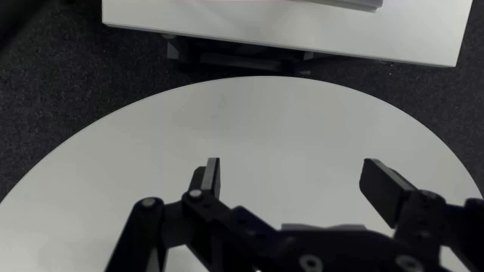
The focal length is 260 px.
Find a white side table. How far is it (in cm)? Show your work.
Location: (264, 30)
Opposite edges: (164, 33), (464, 33)
Size in pixels = 464 - 164 = 300 px
Physical size: about 52.2 cm
Distance from the camera = focal length * physical size / size in pixels = 260 * 52.2 / 300 = 45.2 cm
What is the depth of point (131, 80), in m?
1.097
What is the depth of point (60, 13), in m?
1.019
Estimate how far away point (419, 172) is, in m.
0.523
